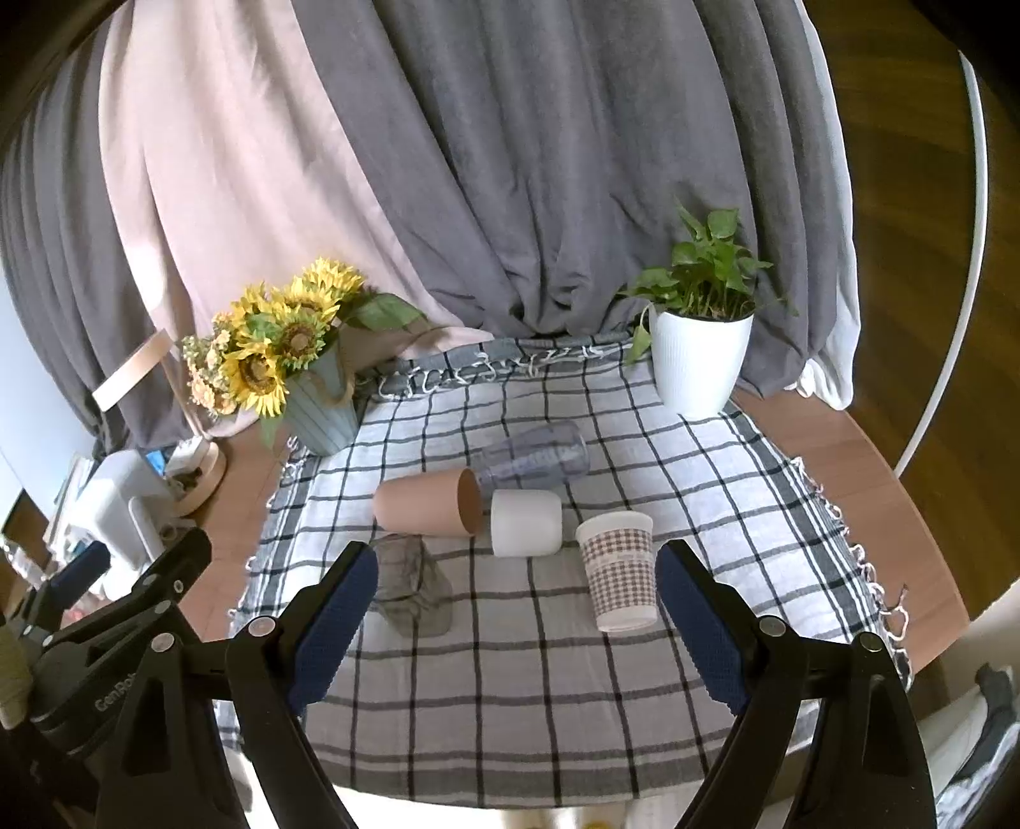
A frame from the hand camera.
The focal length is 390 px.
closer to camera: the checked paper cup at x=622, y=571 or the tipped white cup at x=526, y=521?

Should be the checked paper cup.

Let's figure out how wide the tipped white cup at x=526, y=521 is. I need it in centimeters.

6.7 cm

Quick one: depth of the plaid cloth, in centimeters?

Looks like 28.7 cm.

